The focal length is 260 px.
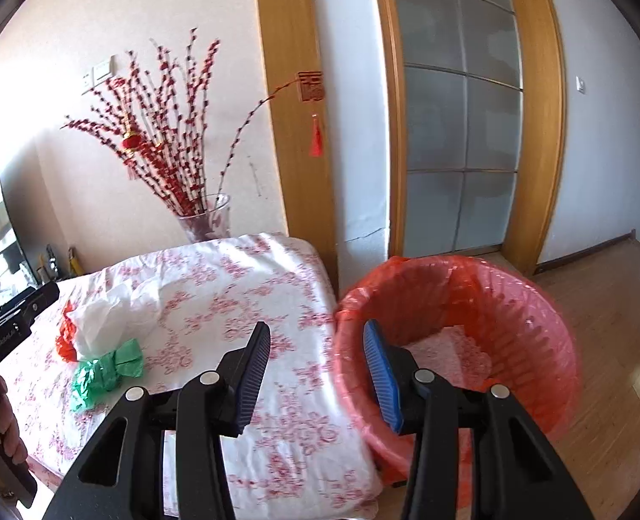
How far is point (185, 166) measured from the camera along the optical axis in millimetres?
462

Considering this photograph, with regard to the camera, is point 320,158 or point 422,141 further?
point 422,141

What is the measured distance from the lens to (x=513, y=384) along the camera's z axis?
0.265 m

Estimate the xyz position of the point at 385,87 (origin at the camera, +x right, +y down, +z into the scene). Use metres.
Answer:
(0.199, -0.523, 0.652)

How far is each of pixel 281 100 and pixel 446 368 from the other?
74.5 centimetres

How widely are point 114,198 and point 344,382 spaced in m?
0.985

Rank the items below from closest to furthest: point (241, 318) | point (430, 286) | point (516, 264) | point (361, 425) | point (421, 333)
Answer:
point (361, 425) → point (241, 318) → point (430, 286) → point (421, 333) → point (516, 264)

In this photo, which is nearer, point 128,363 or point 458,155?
point 128,363

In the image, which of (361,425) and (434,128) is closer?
(361,425)

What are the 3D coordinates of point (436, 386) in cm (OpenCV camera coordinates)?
(3.7, 4.0, 7.0)

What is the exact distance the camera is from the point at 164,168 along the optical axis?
423 mm

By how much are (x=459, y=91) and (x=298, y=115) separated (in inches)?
33.90

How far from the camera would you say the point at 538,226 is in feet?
3.502

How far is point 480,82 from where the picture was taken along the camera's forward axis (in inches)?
35.07

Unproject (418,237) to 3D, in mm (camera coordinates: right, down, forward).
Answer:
(531, -120, 1341)

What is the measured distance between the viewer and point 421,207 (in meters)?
1.248

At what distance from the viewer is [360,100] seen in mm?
679

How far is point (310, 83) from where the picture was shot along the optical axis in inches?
16.25

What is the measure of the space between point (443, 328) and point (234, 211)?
2.345 feet

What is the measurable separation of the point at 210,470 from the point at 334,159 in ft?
2.695

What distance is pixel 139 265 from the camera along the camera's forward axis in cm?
38.4

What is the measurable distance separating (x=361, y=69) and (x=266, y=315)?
0.736m

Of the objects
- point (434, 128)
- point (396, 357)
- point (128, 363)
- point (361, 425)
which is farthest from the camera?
point (434, 128)
